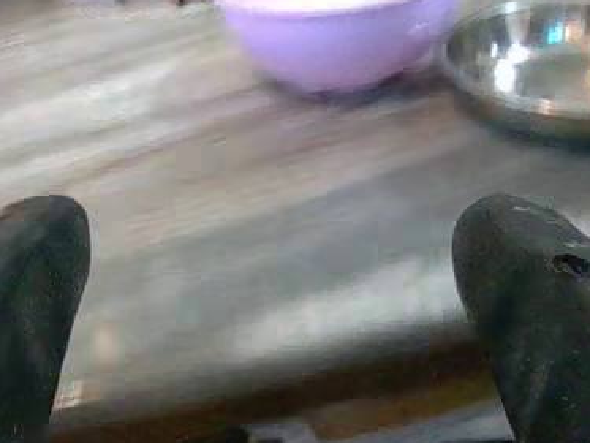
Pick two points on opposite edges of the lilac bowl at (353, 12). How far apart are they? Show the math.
Actual span ≈ 12.1 cm
Edge pixels: (222, 12), (456, 12)
Apparent span = 456 − 222 = 234 px
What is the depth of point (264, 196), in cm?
28.3
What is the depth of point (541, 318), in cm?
7.6
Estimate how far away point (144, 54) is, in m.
0.460
